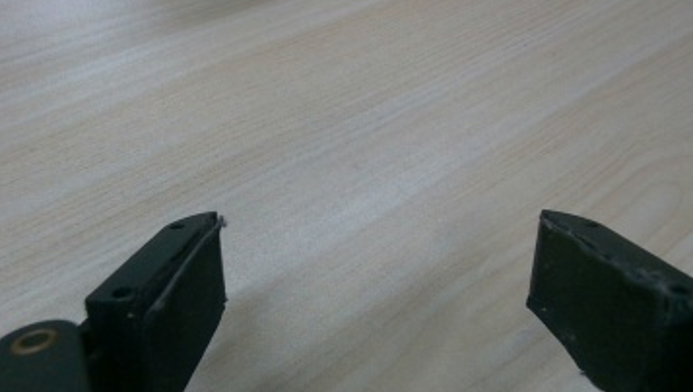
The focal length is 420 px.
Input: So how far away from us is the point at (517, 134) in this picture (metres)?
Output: 0.160
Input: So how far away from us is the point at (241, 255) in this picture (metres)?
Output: 0.123
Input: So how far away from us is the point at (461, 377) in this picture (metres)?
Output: 0.116
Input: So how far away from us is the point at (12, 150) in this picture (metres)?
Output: 0.128
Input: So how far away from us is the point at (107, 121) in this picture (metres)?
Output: 0.138
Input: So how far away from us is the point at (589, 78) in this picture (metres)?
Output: 0.181
